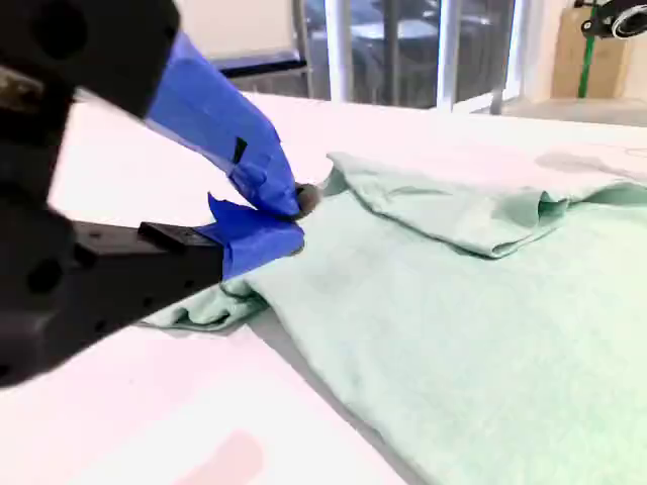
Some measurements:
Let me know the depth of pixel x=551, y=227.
21.3 centimetres
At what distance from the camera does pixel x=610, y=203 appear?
23.7 centimetres
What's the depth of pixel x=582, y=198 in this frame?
23.7 centimetres
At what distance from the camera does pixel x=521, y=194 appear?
22.1 centimetres
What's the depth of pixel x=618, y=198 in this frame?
23.7 centimetres
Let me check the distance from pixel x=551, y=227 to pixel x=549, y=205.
2.0 centimetres
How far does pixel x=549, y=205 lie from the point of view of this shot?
22.7 centimetres
